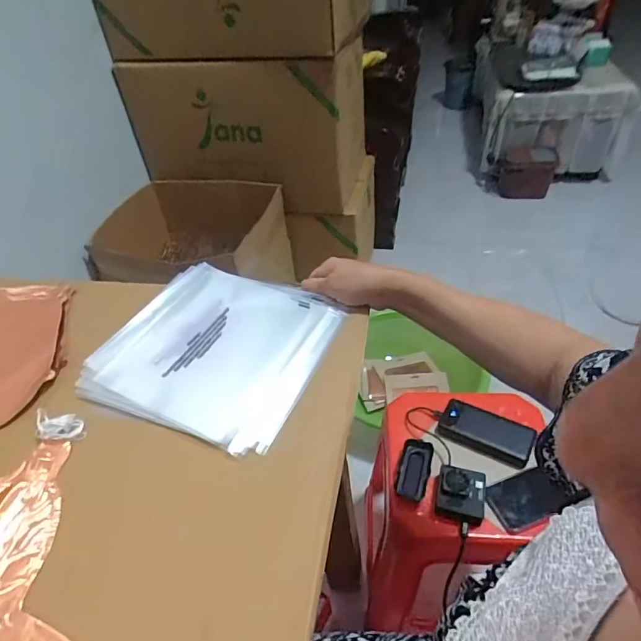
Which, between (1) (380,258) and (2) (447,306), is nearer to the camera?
(2) (447,306)

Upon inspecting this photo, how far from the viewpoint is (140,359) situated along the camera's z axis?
1.632 ft

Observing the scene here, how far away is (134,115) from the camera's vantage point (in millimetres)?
1313

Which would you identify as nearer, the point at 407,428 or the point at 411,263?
the point at 407,428

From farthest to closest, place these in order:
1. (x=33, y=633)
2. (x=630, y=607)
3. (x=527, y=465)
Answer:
(x=527, y=465)
(x=33, y=633)
(x=630, y=607)

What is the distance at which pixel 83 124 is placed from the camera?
1.317 meters

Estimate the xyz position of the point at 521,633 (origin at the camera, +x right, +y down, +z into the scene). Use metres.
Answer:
(0.104, 0.162, 0.234)

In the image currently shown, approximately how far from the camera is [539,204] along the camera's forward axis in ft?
7.970

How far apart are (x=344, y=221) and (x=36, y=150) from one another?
0.966 m

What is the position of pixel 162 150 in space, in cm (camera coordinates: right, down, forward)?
(-49.4, -53.0, 141.4)

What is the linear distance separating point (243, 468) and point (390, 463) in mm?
485

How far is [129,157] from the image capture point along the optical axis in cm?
143.5

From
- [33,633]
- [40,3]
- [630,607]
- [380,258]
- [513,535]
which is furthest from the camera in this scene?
[380,258]

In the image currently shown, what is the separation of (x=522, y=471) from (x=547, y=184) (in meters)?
2.136

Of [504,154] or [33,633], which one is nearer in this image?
[33,633]

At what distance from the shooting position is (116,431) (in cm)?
45.6

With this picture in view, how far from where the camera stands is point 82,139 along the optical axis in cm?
136.2

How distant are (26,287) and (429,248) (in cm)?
196.7

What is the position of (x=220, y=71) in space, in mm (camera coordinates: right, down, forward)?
(-273, -679, 1233)

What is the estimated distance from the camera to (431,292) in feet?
1.664

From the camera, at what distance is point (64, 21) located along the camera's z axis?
104.9cm

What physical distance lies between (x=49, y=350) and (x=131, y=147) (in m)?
1.067

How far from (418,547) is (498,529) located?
0.127 metres
